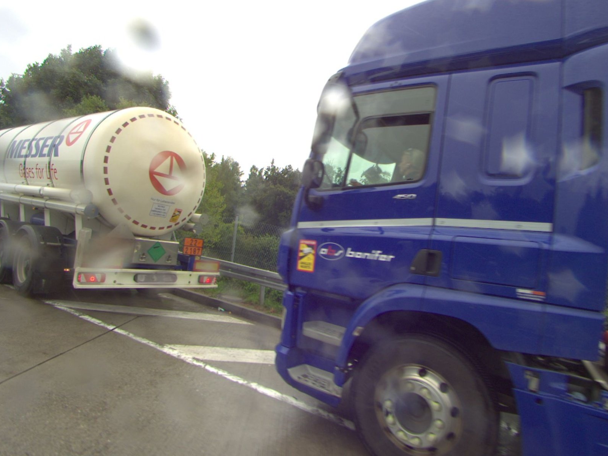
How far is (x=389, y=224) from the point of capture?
8.73ft

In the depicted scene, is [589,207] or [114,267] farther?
[114,267]

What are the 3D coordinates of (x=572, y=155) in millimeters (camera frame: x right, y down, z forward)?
(1614, -417, 2250)

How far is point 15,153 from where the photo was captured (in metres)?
7.36

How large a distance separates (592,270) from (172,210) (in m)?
5.71

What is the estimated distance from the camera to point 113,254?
17.4 feet

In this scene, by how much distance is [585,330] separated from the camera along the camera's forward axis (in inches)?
80.3

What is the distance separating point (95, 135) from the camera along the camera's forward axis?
18.2 feet

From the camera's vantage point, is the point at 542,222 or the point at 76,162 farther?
the point at 76,162

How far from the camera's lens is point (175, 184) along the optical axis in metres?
6.17

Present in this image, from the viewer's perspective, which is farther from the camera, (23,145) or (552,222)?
(23,145)

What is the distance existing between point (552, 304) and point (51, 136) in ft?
24.6

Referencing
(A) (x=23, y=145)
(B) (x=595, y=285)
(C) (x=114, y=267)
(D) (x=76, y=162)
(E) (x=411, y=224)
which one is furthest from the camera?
(A) (x=23, y=145)

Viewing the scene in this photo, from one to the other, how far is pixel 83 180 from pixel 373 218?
478 centimetres

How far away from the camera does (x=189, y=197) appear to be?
21.5 feet

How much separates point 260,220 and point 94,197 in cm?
5705

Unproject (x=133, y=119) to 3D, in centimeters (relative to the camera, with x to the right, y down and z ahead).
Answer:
(-259, -159, 577)

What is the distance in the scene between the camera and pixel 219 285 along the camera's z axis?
891 centimetres

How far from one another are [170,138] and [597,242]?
5731 millimetres

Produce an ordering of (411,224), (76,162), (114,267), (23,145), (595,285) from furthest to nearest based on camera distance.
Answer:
1. (23,145)
2. (76,162)
3. (114,267)
4. (411,224)
5. (595,285)

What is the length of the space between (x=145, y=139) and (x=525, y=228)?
536 cm

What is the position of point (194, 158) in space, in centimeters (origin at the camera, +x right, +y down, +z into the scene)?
(-190, -116, 656)

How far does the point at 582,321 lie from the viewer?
2.05 m
